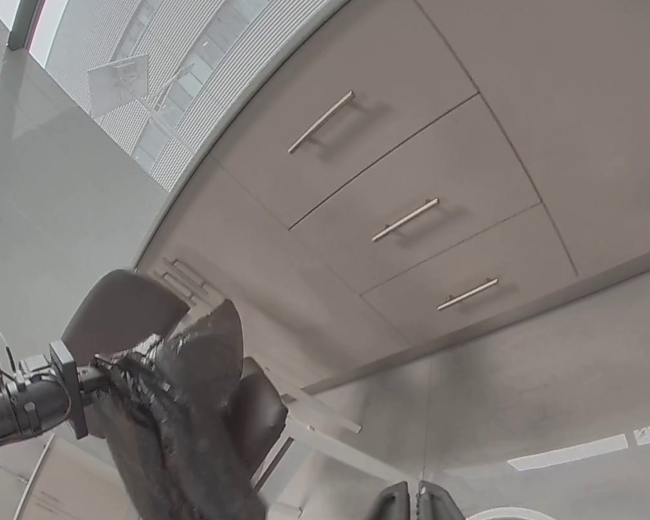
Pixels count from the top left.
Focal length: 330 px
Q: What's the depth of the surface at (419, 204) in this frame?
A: 58.9 centimeters.
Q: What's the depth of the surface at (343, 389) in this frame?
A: 113.9 centimeters.
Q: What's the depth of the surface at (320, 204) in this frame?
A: 65.4 centimeters.
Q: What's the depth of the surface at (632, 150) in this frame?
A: 38.7 centimeters.
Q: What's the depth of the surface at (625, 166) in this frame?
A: 40.7 centimeters.
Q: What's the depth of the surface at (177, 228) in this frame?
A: 80.8 centimeters.
